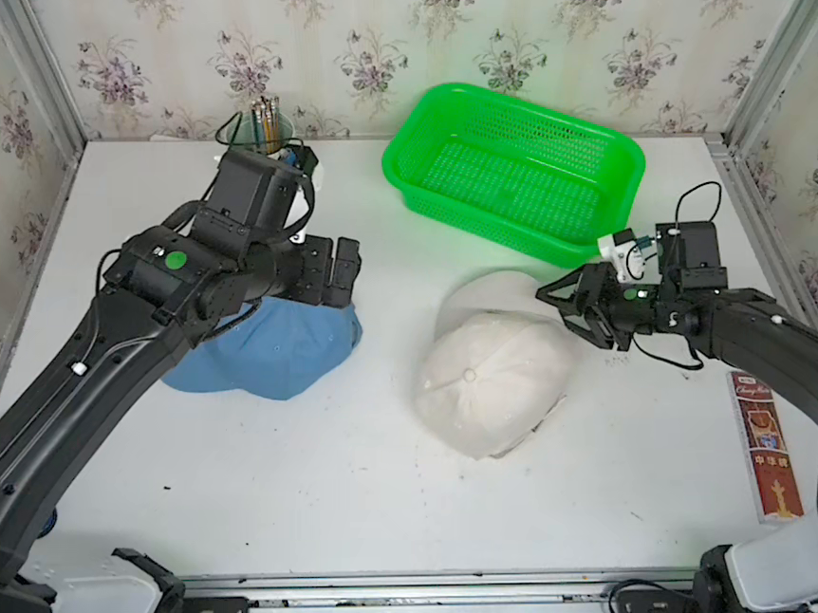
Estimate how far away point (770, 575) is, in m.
0.600
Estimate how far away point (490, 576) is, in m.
0.799
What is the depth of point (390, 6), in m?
1.086
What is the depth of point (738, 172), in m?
1.242
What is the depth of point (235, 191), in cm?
53.9
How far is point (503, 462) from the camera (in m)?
0.851
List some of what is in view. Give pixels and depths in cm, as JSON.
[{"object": "bundle of coloured pencils", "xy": [266, 112], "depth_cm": 102.2}]
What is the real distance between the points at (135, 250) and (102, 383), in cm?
9.8
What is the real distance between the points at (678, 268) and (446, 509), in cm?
40.0
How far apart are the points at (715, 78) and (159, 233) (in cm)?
103.6
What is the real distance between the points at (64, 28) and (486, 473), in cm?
90.9
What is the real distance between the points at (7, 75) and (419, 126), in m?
0.646
